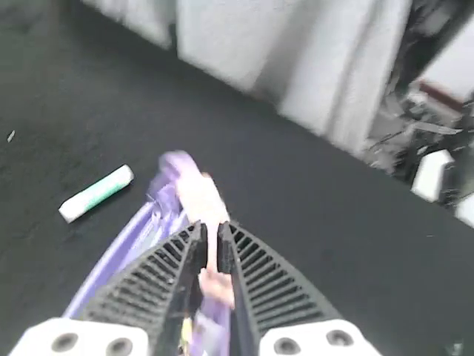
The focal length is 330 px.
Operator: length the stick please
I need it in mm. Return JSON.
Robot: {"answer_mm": 96}
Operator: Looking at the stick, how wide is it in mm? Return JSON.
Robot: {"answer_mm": 24}
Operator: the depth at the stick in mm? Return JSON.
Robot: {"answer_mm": 407}
